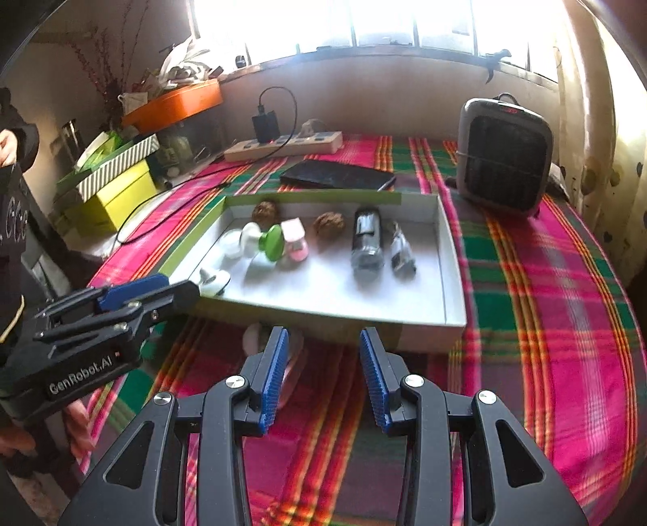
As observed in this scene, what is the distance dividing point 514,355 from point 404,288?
0.337 ft

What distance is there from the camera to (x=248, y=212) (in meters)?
0.284

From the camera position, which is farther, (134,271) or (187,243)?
(134,271)

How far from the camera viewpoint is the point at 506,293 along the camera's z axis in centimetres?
16.7

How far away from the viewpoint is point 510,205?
22.2 cm

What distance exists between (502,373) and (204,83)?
2.371ft

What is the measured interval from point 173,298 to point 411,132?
1.847 feet

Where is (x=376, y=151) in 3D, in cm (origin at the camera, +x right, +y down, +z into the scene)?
(10.1, -22.1, 41.4)

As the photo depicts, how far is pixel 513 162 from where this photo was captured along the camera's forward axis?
0.189 meters

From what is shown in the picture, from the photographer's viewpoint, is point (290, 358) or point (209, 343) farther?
point (209, 343)

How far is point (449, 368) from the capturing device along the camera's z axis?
0.138m

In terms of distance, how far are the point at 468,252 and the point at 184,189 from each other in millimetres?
494

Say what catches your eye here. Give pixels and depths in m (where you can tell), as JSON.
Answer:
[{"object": "grey heater", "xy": [504, 155], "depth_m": 0.193}, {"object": "small cable adapter", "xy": [400, 255]}]

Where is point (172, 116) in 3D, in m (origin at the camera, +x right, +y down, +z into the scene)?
(-0.334, -0.348, 0.404)

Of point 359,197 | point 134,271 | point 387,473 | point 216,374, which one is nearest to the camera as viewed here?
point 387,473

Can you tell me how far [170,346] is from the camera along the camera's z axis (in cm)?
17.8

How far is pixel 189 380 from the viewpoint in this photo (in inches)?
6.10

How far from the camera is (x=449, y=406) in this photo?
6.8cm
